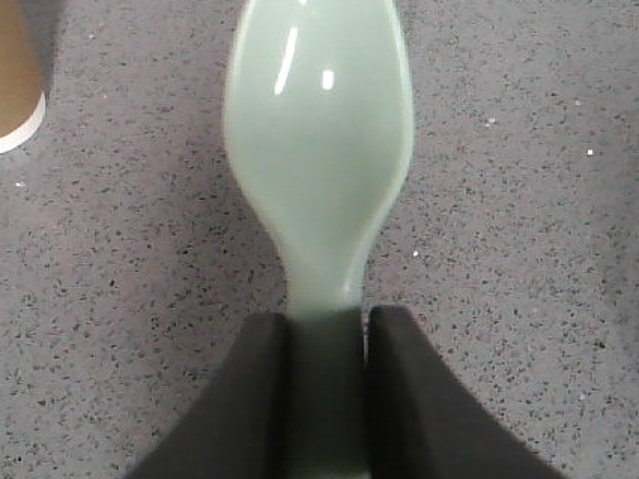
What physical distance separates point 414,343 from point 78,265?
1.012 feet

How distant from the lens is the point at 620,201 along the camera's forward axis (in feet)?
1.339

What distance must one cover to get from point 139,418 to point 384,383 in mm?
277

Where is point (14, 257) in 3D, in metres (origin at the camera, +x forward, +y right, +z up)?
(0.381, -0.155, -0.009)

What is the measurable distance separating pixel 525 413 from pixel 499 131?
159 mm

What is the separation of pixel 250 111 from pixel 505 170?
29.8cm

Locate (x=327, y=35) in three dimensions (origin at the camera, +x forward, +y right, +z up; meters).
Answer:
(0.147, 0.002, 0.041)

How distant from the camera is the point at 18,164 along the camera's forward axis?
0.403m

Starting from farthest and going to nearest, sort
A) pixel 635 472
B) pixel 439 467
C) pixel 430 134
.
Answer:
pixel 430 134 → pixel 635 472 → pixel 439 467

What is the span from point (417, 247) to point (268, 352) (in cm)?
29.8

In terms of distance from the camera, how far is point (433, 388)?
9.2 centimetres

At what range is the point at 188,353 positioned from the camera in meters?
0.364

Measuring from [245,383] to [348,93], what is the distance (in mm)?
69

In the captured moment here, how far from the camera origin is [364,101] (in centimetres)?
14.1

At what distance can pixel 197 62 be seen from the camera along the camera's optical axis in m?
0.437

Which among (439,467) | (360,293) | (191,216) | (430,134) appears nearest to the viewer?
(439,467)

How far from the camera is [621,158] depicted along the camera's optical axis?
0.420 metres

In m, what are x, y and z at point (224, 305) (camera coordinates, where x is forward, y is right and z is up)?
(0.375, -0.047, -0.033)

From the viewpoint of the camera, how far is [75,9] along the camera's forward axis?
1.475ft

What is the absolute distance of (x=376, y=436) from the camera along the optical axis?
10.5cm

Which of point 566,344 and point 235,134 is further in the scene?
point 566,344

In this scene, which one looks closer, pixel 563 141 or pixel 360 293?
pixel 360 293

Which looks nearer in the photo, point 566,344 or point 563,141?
point 566,344
